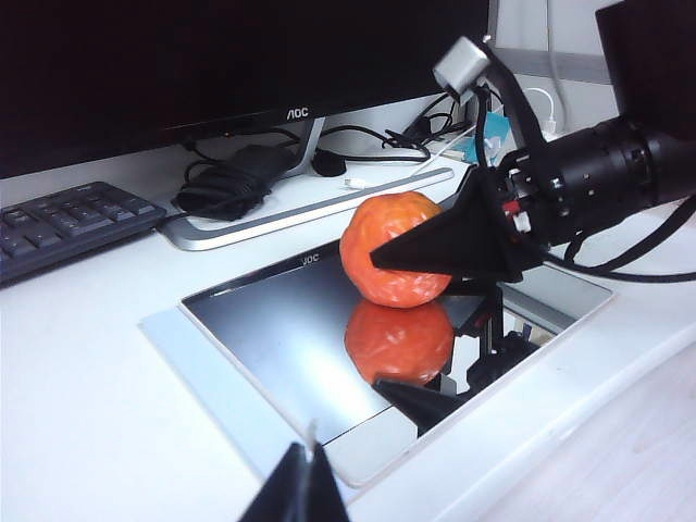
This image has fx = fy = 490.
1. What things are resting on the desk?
Monitor, keyboard, cables, flat glossy panel
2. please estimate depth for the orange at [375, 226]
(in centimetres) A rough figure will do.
It's roughly 31 cm from the lens.
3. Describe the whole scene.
A black robot gripper is holding a round, bumpy orange object over a flat, glossy panel on a white desk. The panel reflects the object and the gripper. Behind them are a large AOC monitor on a stand, a black keyboard and some tangled cables.
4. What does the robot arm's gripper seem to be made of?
It seems to be made mostly of black plastic.
